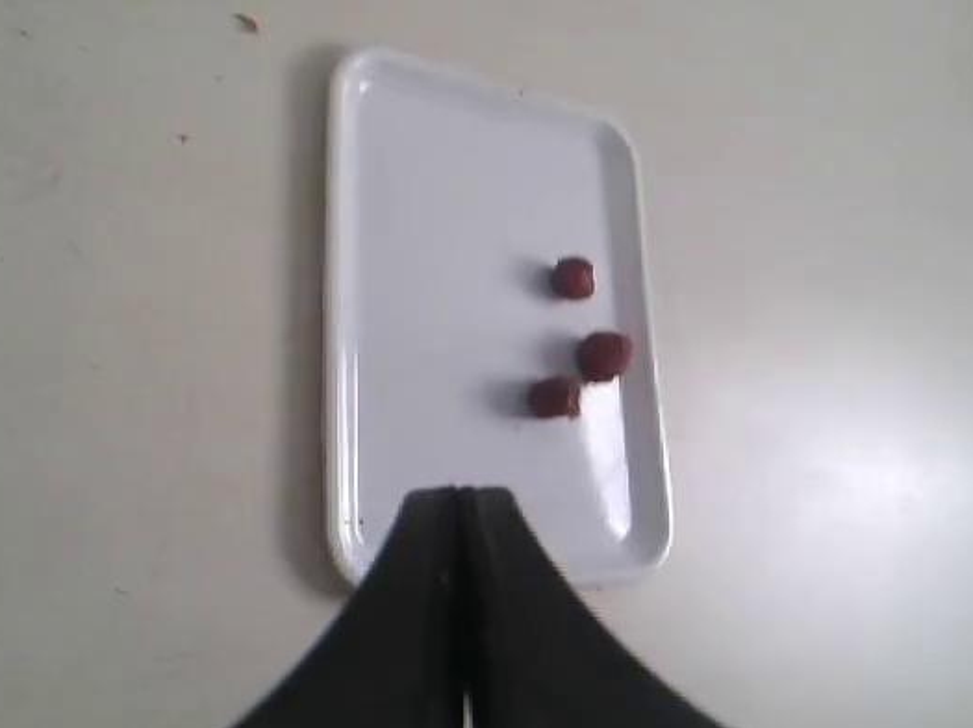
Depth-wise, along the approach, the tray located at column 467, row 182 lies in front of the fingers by 35.7 cm.
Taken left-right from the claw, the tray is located 1.0 cm to the right.
